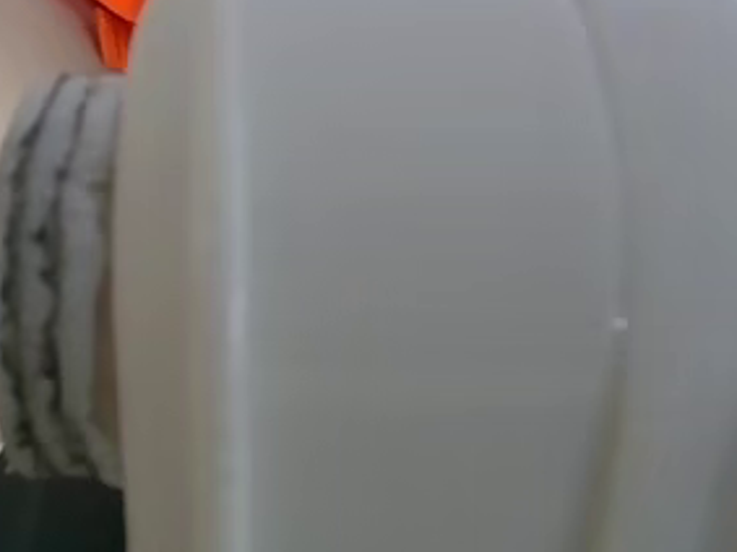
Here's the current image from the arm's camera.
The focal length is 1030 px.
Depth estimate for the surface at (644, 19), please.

6.3 centimetres.

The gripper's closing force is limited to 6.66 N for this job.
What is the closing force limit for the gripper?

The gripper's closing force is limited to 6.66 N.

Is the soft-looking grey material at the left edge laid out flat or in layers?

In layers

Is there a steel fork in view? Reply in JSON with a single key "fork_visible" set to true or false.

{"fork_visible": false}

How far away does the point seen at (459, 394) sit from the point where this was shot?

5.5 centimetres.

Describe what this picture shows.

A smooth, pale grey surface with a rounded edge fills most of the blurry close-up, with layered grey material at the left, a bit of bright orange at the top left and a dark patch at the bottom left.

